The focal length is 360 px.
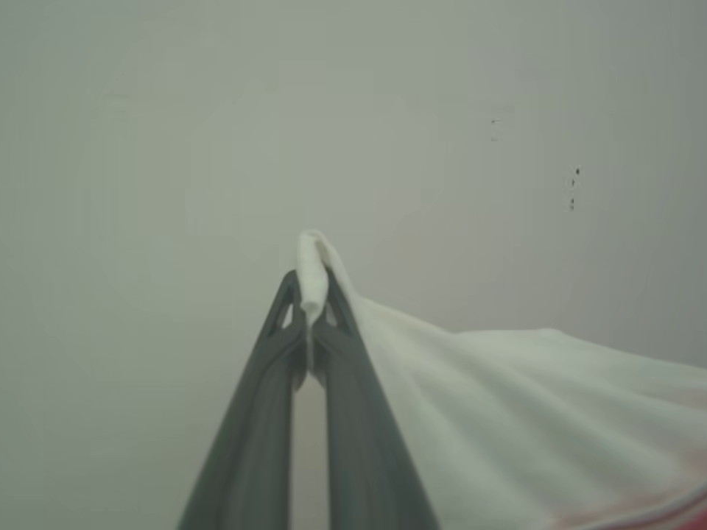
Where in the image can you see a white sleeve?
(517,411)

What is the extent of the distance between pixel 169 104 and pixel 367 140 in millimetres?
205

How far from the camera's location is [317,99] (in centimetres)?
37.0

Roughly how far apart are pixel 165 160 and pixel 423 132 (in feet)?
0.930

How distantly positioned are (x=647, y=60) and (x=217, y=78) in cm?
53.3

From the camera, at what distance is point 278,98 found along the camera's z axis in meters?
0.360

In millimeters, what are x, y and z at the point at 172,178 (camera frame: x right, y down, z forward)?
(-193, -93, 369)

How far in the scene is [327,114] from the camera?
0.374 meters

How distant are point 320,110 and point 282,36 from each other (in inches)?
3.26

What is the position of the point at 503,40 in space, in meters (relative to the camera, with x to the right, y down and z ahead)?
(0.175, -0.263, 0.422)

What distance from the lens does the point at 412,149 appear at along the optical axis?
41.5 cm

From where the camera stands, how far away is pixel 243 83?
1.139ft

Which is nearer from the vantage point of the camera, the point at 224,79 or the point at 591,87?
the point at 224,79

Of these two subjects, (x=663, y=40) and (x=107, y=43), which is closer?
(x=107, y=43)

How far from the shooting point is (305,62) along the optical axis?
1.185 feet

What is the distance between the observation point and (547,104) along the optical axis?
1.477ft

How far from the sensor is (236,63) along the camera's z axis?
344 mm

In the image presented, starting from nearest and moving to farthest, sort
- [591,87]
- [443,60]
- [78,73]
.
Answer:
[78,73] → [443,60] → [591,87]

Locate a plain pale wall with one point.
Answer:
(149, 146)
